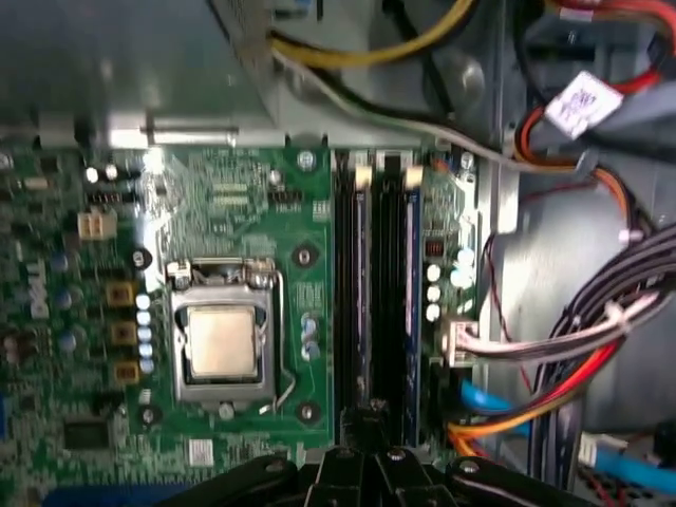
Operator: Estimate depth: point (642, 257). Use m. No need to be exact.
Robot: 0.14
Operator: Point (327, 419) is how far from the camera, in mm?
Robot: 203
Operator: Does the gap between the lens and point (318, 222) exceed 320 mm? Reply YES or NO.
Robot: NO
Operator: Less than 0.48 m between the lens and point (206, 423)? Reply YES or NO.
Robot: YES
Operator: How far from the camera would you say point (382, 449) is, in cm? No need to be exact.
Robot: 11
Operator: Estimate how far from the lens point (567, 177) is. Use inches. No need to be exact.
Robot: 8
